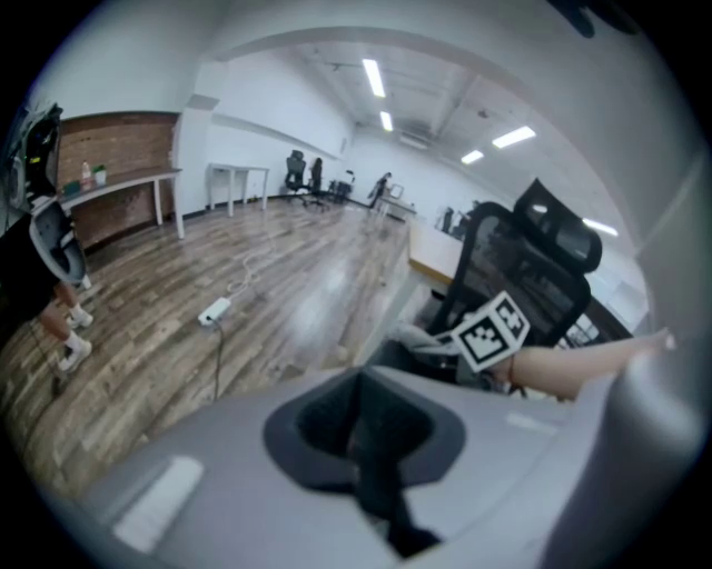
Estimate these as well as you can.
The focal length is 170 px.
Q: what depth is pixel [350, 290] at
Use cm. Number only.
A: 150.4
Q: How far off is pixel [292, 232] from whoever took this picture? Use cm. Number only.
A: 209.9
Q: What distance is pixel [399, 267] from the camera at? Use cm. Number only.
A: 225.9
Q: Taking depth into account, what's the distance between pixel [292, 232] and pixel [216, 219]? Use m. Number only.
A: 1.092
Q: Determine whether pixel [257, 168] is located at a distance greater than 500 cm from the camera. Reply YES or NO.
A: NO.
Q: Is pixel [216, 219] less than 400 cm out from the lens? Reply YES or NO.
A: YES.
